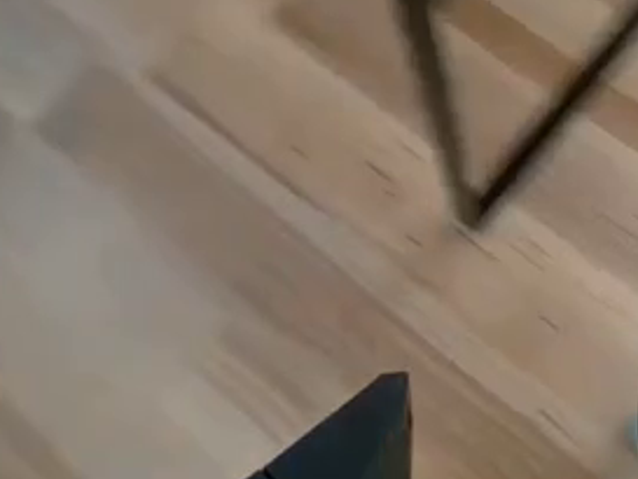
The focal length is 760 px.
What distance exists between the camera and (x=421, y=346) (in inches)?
10.28

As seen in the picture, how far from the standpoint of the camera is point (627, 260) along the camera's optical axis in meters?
0.25

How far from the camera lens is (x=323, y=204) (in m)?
0.29

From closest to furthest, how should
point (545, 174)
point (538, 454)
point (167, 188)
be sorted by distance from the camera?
point (538, 454)
point (545, 174)
point (167, 188)

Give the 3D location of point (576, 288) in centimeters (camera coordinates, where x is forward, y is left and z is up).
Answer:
(25.4, -9.1, -1.7)

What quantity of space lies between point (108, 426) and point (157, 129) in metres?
0.11

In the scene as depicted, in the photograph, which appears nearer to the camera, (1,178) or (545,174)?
(545,174)

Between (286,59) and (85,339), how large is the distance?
130 millimetres

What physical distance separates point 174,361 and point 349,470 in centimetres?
21.5

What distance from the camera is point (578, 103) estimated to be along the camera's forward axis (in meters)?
0.28

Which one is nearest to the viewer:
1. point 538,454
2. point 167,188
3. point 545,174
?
point 538,454

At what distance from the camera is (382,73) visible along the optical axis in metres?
0.30

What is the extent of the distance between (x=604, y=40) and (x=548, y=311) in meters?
0.11

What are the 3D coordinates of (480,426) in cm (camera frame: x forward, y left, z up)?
(24.8, -5.5, -6.4)

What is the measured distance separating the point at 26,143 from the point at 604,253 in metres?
0.23

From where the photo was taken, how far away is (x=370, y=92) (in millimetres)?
296

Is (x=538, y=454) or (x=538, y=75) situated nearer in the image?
(x=538, y=454)

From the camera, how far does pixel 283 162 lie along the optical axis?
29.5 centimetres

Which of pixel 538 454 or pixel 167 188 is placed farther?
pixel 167 188

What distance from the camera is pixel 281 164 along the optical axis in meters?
0.29

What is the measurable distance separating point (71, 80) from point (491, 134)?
17.0 cm

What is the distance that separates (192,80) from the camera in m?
0.32

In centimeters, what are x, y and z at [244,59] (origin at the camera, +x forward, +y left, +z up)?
(31.3, 2.7, 7.1)
